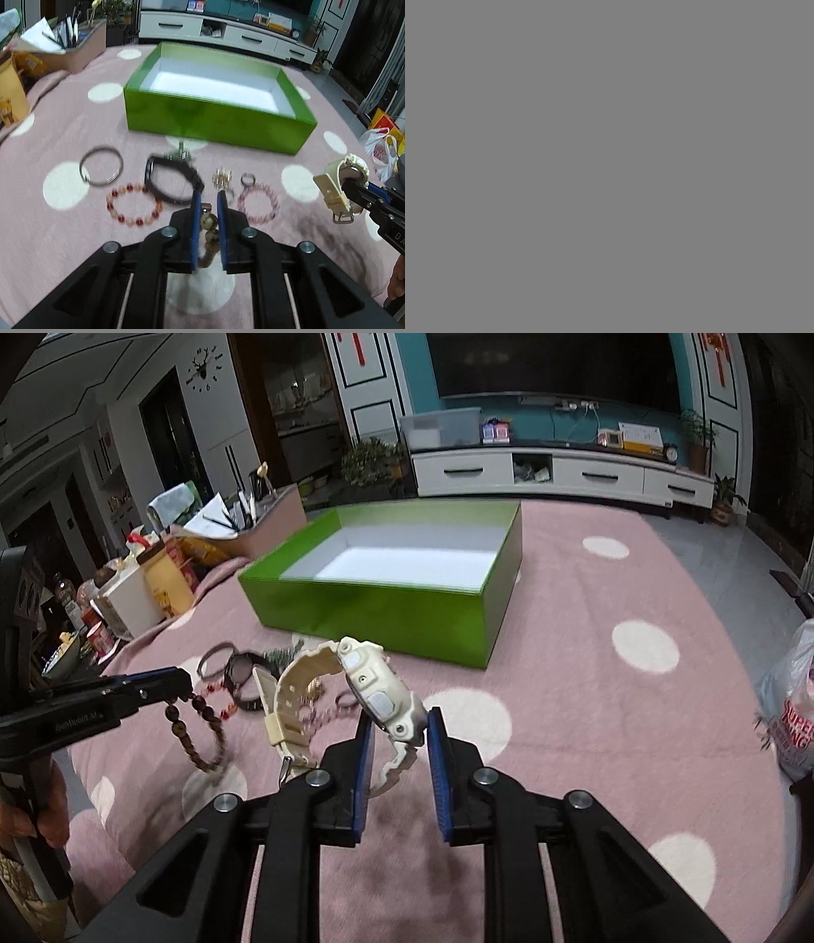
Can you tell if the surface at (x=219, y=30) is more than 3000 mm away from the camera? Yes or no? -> no
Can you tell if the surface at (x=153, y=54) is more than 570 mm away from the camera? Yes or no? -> no
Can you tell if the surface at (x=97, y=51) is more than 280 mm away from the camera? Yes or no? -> yes
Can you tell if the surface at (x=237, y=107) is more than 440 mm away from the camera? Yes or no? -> no
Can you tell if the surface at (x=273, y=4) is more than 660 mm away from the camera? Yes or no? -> yes
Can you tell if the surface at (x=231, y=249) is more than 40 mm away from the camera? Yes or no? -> yes
